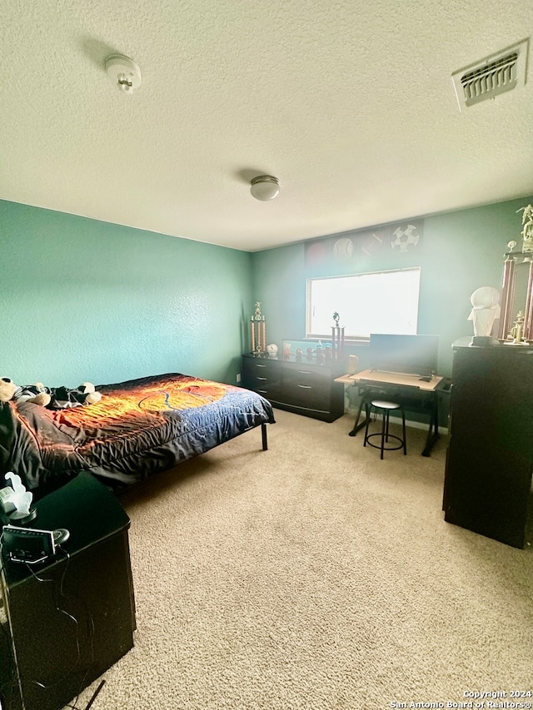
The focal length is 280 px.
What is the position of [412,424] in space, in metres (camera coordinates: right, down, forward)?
(1.73, 0.83, 3.32)

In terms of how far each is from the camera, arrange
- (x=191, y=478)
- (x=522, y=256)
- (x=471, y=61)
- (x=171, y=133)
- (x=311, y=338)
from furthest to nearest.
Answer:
(x=311, y=338) > (x=191, y=478) > (x=522, y=256) > (x=171, y=133) > (x=471, y=61)

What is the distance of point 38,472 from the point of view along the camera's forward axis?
1.50 m

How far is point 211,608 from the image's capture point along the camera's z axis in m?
1.32

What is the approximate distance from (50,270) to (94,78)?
2071 mm

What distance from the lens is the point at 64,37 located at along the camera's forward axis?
987mm

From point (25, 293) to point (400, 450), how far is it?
3867 millimetres

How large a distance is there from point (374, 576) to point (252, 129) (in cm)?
246

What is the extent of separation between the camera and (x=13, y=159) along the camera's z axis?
175 cm

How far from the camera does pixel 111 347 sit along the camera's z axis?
3154 millimetres

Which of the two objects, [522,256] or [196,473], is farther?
[196,473]

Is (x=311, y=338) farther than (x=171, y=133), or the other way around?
(x=311, y=338)

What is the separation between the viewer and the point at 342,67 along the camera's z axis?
112cm

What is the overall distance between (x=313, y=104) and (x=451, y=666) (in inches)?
96.8

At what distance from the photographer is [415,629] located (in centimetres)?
121

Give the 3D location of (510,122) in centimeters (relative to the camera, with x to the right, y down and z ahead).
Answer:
(127, -121, 146)

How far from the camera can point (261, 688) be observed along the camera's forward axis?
3.36 feet

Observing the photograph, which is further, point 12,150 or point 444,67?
point 12,150

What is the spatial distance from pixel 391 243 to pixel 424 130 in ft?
6.14

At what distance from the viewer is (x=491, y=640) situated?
1.17 metres

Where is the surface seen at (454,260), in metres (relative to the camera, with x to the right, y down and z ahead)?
(1.96, -0.98, 2.92)

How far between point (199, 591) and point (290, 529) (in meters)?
0.63

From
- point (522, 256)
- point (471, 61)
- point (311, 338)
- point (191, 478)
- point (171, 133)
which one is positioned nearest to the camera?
point (471, 61)
